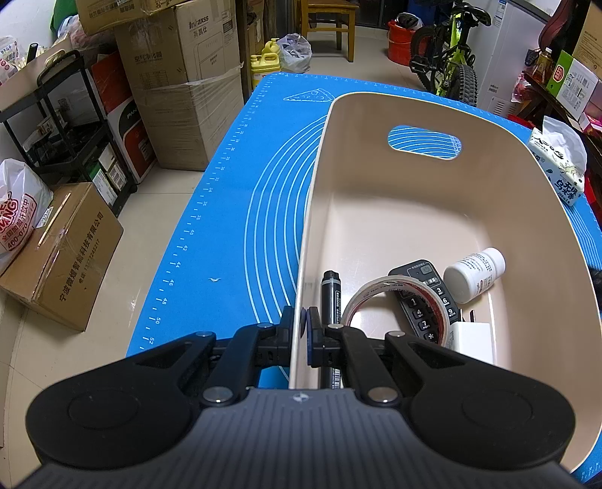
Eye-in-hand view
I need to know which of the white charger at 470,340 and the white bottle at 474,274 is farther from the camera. the white bottle
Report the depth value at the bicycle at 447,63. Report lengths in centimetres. I'd say 73.3 cm.
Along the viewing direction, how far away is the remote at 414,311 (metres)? Roughly 0.214 m.
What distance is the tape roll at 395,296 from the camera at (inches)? 9.2 in.
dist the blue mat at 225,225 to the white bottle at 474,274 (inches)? It's about 9.7 in.
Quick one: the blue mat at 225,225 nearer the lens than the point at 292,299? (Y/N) N.
